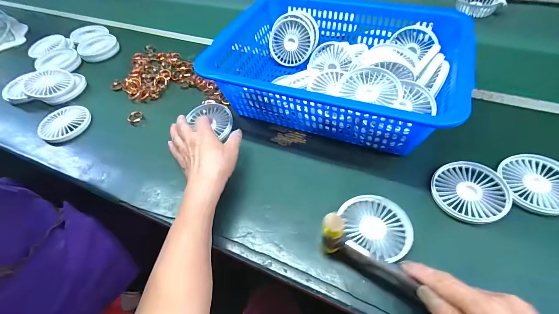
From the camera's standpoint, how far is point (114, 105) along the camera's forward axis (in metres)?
0.558

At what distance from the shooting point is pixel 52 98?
561 mm

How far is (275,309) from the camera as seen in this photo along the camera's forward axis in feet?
1.908

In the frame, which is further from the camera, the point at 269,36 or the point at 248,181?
the point at 269,36

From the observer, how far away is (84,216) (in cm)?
51.0

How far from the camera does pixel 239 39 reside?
0.492 meters

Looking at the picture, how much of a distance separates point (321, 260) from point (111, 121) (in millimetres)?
460

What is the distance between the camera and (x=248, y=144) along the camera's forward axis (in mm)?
462

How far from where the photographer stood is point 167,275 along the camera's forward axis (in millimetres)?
302

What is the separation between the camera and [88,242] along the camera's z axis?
1.630ft

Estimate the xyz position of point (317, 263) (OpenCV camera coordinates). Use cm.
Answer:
(4.6, 13.0, 33.9)

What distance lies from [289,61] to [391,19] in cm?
20.2

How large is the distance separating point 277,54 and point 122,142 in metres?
0.342

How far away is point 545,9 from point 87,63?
3.484ft

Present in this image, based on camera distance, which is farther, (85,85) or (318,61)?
(85,85)

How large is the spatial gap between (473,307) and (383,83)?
0.939ft

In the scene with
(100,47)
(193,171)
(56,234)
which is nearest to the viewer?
(193,171)

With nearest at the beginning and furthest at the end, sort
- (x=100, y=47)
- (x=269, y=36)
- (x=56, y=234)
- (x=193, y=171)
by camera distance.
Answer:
1. (x=193, y=171)
2. (x=56, y=234)
3. (x=269, y=36)
4. (x=100, y=47)

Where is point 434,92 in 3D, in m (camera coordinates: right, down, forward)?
(0.219, -0.090, 0.393)

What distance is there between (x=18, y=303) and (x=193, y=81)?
445mm

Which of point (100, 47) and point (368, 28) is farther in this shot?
point (100, 47)

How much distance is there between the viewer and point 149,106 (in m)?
0.548

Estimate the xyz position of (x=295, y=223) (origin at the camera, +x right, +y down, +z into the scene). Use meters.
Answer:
(0.021, 0.088, 0.372)
